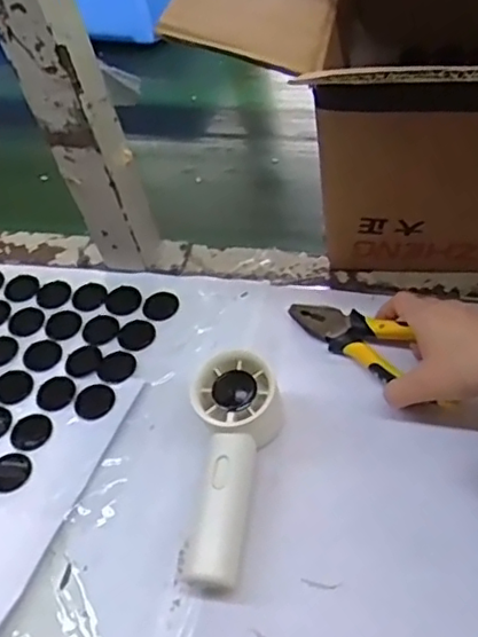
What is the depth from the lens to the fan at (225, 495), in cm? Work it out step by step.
Edge pixels: (239, 349), (225, 592)
True size across the view ≈ 15.8 cm
Size in pixels = sqrt((239 - 225)^2 + (592 - 349)^2) = 243 px
Focal length ≈ 690 px
Distance = focal length * true size / size in pixels = 690 * 15.8 / 243 = 44.9 cm
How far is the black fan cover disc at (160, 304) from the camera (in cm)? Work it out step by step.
Edge pixels: (142, 305), (179, 305)
True size across the view ≈ 3.0 cm
Size in pixels = 179 - 142 = 37 px
Distance = focal length * true size / size in pixels = 690 * 3.0 / 37 = 55.9 cm
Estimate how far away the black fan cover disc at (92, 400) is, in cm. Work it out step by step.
Edge pixels: (74, 402), (114, 402)
True size across the view ≈ 3.0 cm
Size in pixels = 114 - 74 = 40 px
Distance = focal length * true size / size in pixels = 690 * 3.0 / 40 = 51.8 cm
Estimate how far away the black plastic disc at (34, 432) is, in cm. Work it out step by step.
Edge pixels: (11, 432), (51, 432)
True size across the view ≈ 3.0 cm
Size in pixels = 51 - 11 = 40 px
Distance = focal length * true size / size in pixels = 690 * 3.0 / 40 = 51.8 cm
